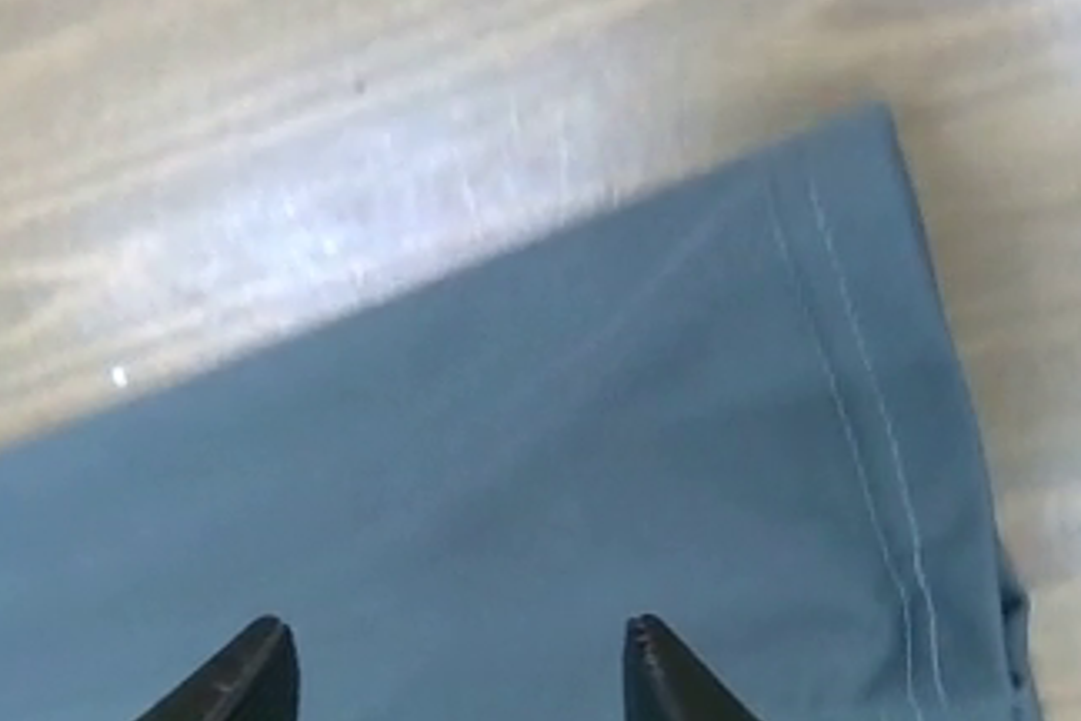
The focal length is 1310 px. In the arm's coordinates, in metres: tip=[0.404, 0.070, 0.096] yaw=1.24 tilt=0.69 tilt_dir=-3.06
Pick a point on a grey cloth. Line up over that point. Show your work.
Grey cloth: at (692, 408)
Spot straight below the gripper: (620, 478)
Gap right in the picture ≈ 0.013 m
Gap up in the picture ≈ 0.013 m
Picture right, in the arm's axes = (cos(yaw), sin(yaw)) = (cos(1.24), sin(1.24)) = (0.325, 0.946)
Picture up, in the arm's axes = (-sin(yaw), cos(yaw)) = (-0.946, 0.325)
Move = gap right · picture right + gap up · picture up = 0.013 · (0.325, 0.946) + 0.013 · (-0.946, 0.325) = (-0.008, 0.017) m
New position = tip + move = (0.404, 0.070) + (-0.008, 0.017) = (0.396, 0.087) m
Length of the move = √((-0.008)² + 0.017²) = 0.019 m
Lined up before the move (within 0.02 m)? 0.019 < 0.02, so yes
